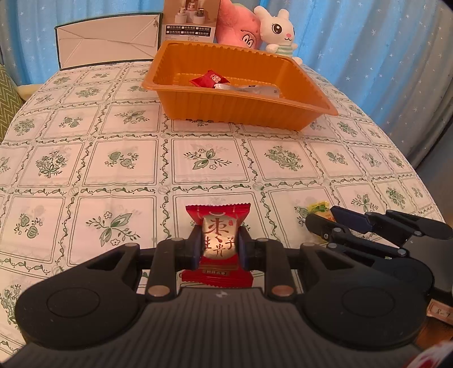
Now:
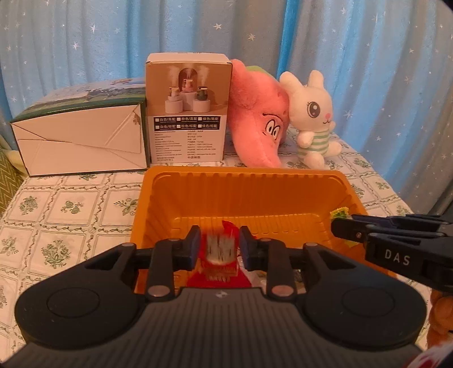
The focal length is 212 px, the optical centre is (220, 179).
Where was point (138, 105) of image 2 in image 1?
[158, 15]
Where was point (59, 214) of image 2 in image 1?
[90, 79]
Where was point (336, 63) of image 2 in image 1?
[307, 11]
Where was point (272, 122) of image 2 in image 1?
[247, 36]
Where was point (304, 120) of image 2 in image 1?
[270, 35]
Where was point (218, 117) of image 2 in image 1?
[209, 28]
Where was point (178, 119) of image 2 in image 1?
[183, 27]
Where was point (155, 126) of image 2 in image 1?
[166, 31]
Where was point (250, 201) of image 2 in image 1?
[227, 66]
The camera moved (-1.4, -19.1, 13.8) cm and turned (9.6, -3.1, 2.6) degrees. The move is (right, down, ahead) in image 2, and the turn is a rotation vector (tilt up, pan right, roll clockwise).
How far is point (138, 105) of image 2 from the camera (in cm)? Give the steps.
Same point in image 1: (158, 15)
Lens distortion: too large to triangulate
Estimated depth ~ 28.3 cm
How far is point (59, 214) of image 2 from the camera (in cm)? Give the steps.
Same point in image 1: (90, 79)
Lens distortion: too large to triangulate
Estimated depth ~ 25.2 cm
